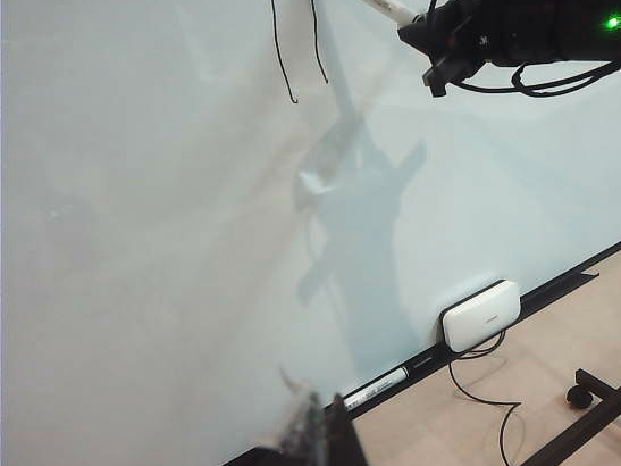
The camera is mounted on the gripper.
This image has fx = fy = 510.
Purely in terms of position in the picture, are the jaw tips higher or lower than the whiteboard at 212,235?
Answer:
The jaw tips are lower in the picture.
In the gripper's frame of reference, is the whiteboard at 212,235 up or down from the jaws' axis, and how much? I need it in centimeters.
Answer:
The up/down offset of the whiteboard at 212,235 from the tool axis, in gripper coordinates, is 19.5 cm down.
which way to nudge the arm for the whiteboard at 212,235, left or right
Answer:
Relative to the gripper, the whiteboard at 212,235 is on the left.
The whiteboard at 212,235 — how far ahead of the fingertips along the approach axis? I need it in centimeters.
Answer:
Measured along the approach axis, the fingertips are short of the whiteboard at 212,235 by 36.8 cm.
